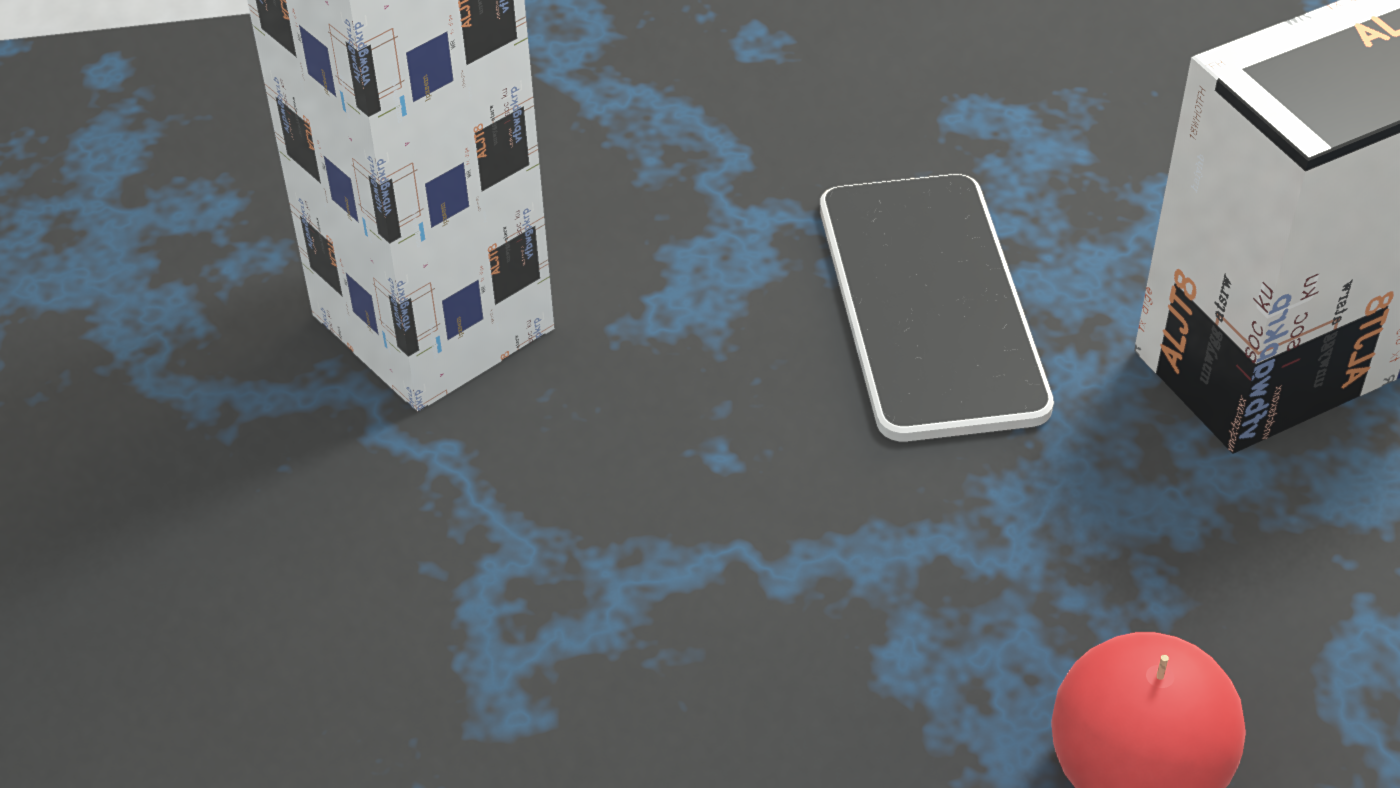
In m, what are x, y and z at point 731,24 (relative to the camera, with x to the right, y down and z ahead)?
(0.015, -0.177, 1.016)

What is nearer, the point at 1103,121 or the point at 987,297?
the point at 987,297

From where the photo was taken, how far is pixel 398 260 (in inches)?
31.03

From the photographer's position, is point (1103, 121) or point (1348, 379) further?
point (1103, 121)

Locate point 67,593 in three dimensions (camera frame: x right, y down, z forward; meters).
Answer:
(-0.235, 0.074, 0.788)

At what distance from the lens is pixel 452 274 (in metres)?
0.81

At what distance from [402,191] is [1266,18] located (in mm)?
462

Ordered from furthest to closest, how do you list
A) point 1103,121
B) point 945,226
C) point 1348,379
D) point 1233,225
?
point 1103,121
point 945,226
point 1348,379
point 1233,225

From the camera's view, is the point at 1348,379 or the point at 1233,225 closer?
the point at 1233,225

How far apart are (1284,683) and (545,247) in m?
0.33

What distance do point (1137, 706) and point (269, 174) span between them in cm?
46.9

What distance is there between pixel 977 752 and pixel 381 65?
0.31m

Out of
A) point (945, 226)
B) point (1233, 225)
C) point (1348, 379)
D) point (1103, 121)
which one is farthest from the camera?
point (1103, 121)

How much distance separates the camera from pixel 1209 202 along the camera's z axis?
77.7 centimetres

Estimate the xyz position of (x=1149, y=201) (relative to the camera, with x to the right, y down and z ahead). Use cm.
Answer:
(19.6, -8.4, 92.7)

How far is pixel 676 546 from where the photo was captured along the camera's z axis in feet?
2.62

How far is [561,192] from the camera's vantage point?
3.071 ft

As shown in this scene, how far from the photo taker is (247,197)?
937 mm

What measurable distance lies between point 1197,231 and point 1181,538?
0.378 ft

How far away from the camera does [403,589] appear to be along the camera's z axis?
78.8cm

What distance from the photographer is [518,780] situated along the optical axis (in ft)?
2.40

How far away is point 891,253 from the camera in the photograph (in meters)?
0.90

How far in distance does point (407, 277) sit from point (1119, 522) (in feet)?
0.93
